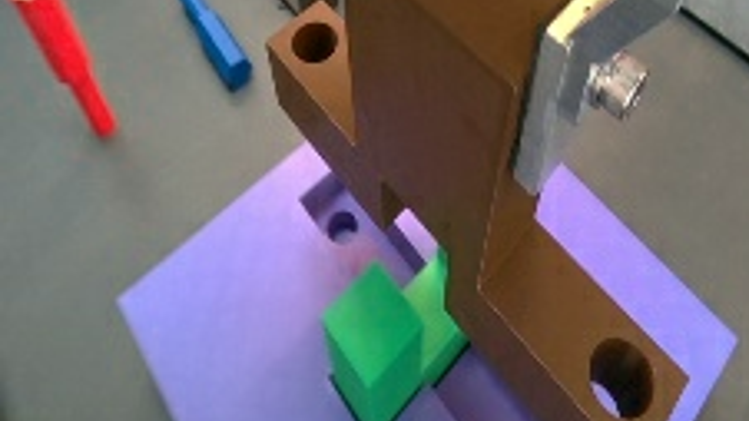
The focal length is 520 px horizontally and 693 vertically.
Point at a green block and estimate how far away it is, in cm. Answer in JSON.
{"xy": [372, 333], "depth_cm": 20.6}
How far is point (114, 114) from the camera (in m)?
0.395
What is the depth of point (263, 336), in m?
0.261
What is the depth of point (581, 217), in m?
0.299
